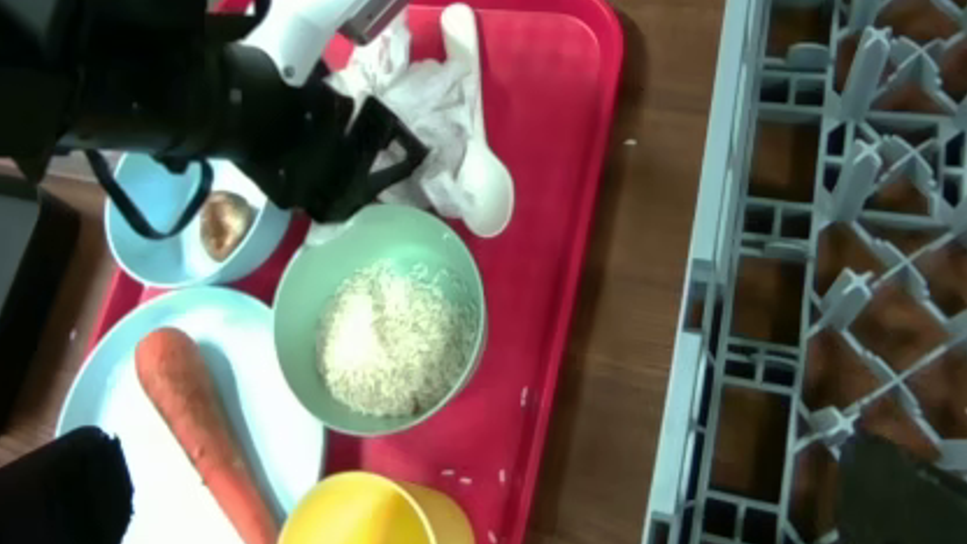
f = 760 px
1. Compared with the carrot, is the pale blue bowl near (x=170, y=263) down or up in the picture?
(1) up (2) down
1
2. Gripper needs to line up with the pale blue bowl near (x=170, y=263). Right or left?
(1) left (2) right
1
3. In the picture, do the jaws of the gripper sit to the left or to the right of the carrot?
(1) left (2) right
2
